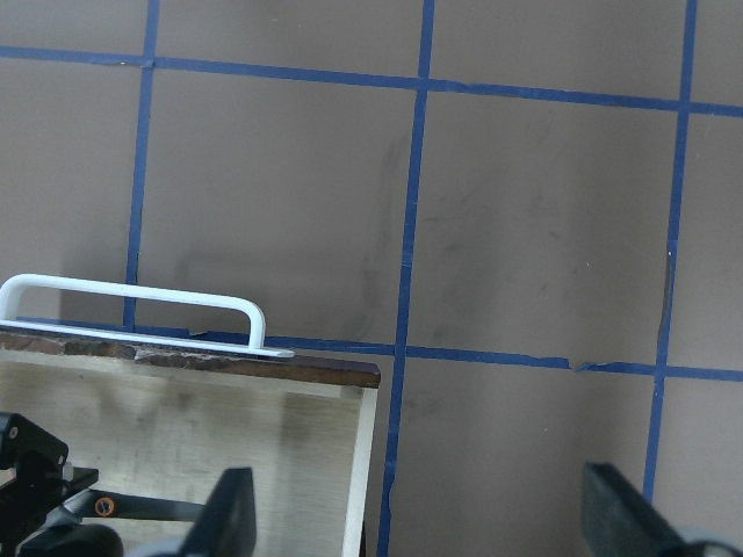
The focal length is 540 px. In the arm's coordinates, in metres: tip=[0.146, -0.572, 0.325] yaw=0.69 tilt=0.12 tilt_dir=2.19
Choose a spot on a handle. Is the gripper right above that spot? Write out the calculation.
Handle: at (16, 284)
Where the gripper would land: (385, 351)
Offset right in the image ≈ -0.235 m
Offset up in the image ≈ 0.063 m
Image right, in the arm's axes = (cos(yaw), sin(yaw)) = (cos(0.69), sin(0.69)) = (0.771, 0.637)
Image up, in the arm's axes = (-sin(yaw), cos(yaw)) = (-0.637, 0.771)
Move = offset right × image right + offset up × image up = -0.235 × (0.771, 0.637) + 0.063 × (-0.637, 0.771) = (-0.221, -0.101) m
New position = tip + move = (0.146, -0.572) + (-0.221, -0.101) = (-0.075, -0.673) m
Length of the move = √((-0.221)² + (-0.101)²) = 0.243 m
Lined up (within 0.02 m)? 0.243 ≥ 0.02, so no
